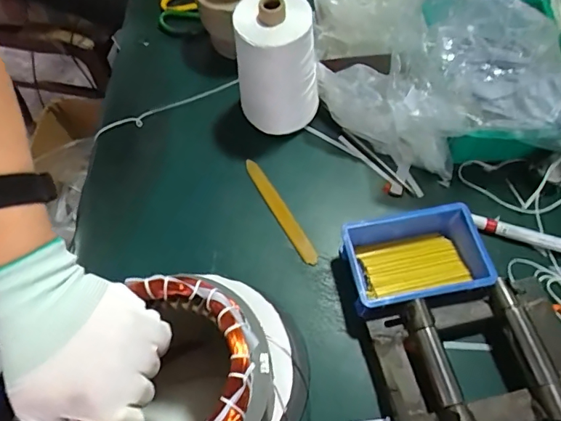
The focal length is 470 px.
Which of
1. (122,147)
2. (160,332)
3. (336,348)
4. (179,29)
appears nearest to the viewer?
(160,332)

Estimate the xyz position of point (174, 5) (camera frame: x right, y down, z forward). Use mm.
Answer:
(-169, -328, 745)

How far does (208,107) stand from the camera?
0.662m

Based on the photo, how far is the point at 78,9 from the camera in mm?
1136

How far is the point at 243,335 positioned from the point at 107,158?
0.385m

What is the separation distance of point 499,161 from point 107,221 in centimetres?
51.6

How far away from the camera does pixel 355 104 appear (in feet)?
1.917

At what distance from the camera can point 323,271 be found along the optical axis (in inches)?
21.76

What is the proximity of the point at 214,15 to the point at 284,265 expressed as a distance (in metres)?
0.352

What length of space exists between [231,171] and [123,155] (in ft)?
0.490

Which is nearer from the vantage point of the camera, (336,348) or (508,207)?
(336,348)

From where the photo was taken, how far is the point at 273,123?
0.650 meters

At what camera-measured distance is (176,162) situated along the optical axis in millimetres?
634

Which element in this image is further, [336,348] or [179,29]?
[179,29]

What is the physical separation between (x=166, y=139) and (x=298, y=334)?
12.80 inches

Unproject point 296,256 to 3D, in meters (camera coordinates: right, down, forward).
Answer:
(0.020, 0.055, 0.561)

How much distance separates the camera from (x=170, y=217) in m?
0.593

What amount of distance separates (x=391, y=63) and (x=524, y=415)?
1.370 feet

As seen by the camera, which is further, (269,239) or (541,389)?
(269,239)

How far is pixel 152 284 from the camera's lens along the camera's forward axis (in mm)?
359

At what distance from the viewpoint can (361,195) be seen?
598mm

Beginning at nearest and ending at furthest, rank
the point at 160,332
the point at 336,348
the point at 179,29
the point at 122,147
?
the point at 160,332 → the point at 336,348 → the point at 122,147 → the point at 179,29

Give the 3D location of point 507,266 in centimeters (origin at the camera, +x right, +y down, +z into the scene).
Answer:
(26.7, 6.6, 54.9)
